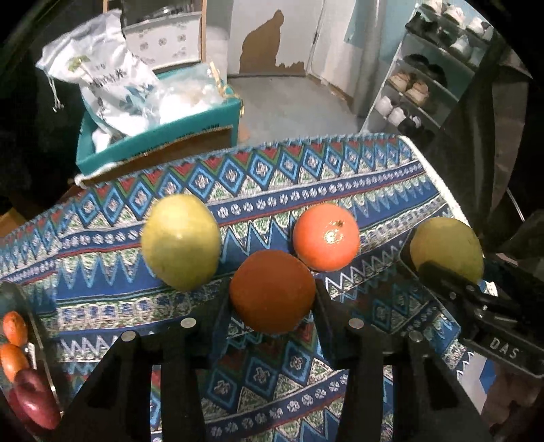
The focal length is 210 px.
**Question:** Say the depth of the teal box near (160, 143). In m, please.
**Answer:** 0.325 m

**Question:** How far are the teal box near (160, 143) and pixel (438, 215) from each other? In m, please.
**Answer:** 0.504 m

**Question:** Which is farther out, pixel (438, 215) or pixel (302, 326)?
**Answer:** pixel (438, 215)

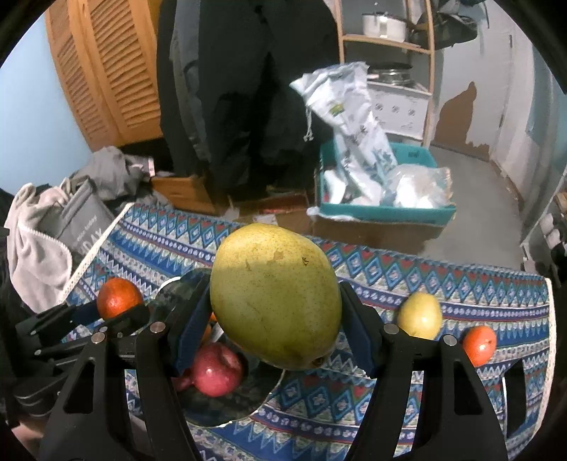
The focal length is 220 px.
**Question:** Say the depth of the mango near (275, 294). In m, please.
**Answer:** 0.080 m

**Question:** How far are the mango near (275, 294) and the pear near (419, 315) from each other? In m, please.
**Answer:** 0.242 m

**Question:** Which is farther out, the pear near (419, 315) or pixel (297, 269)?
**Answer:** the pear near (419, 315)

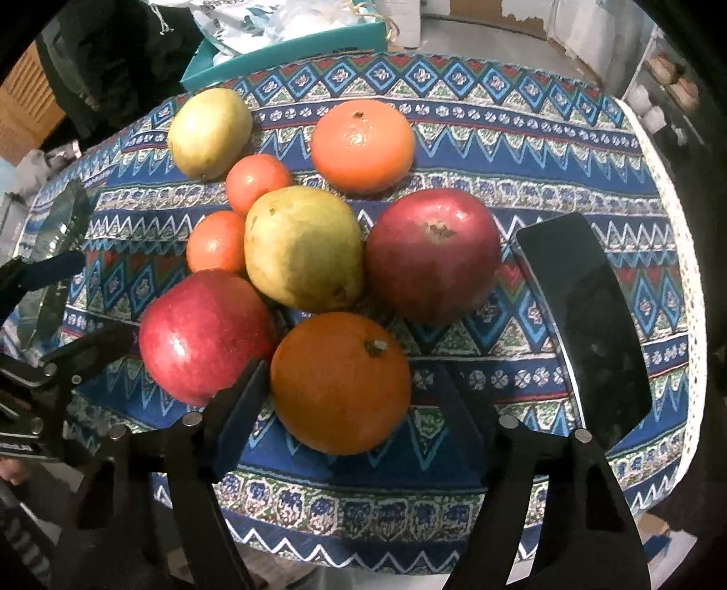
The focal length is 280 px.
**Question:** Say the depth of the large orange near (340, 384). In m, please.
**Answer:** 0.096 m

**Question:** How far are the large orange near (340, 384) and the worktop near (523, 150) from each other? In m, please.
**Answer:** 0.219 m

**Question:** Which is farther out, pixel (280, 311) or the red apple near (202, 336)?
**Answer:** pixel (280, 311)

